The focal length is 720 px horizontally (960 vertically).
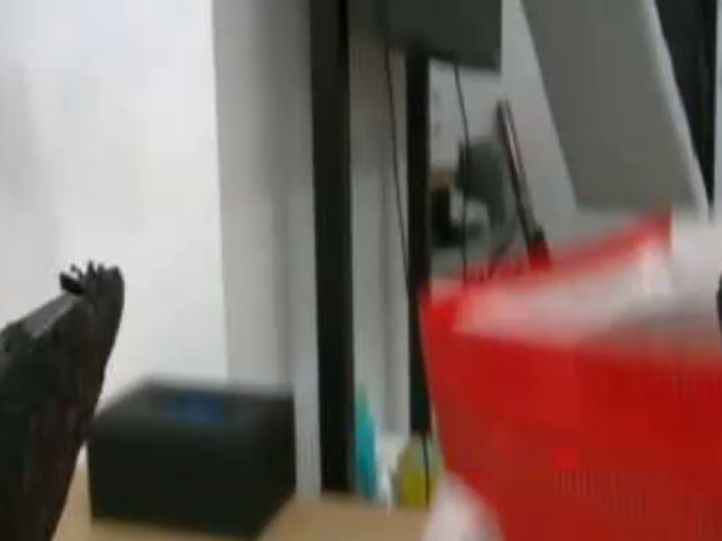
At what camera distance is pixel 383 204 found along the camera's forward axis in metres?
1.458

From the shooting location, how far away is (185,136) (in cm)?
86.2

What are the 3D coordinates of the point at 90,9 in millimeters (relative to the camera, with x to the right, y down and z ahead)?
(-326, -237, 871)

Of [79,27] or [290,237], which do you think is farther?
[290,237]

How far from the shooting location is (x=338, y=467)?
3.288 ft

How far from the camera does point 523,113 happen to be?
9.248 ft

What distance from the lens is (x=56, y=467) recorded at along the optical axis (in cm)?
10.0

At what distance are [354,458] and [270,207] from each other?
29.6 centimetres

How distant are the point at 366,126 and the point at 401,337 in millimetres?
398

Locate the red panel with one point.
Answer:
(662, 501)

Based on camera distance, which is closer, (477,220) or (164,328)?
(164,328)

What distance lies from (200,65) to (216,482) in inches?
14.30

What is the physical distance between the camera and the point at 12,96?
0.918 meters

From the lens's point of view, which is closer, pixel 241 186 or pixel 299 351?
pixel 241 186

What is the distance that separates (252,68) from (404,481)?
0.560 meters

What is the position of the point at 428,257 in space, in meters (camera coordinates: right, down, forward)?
(0.143, -0.021, 1.513)

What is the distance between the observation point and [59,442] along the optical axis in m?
0.101

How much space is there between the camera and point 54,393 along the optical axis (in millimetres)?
99
